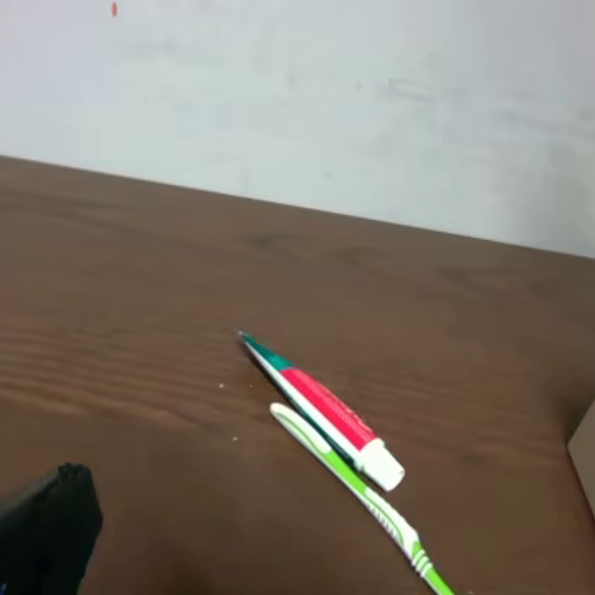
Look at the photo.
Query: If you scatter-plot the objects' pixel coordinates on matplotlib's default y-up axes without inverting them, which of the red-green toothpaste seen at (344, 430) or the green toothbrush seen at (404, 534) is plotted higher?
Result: the green toothbrush
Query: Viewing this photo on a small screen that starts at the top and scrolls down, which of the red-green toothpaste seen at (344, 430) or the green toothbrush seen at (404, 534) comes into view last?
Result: the green toothbrush
